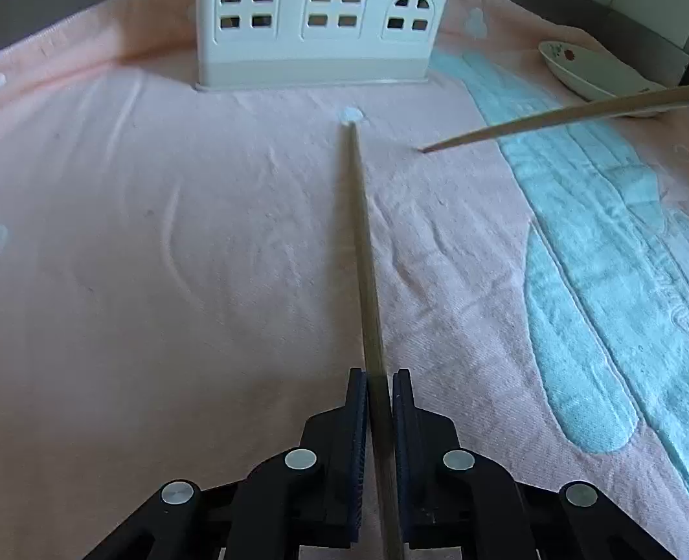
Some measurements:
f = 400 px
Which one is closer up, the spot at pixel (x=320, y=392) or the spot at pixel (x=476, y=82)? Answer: The spot at pixel (x=320, y=392).
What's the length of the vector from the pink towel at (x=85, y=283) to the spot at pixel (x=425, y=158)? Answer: About 0.191 m.
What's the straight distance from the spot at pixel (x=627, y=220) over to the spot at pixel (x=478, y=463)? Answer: About 0.230 m.
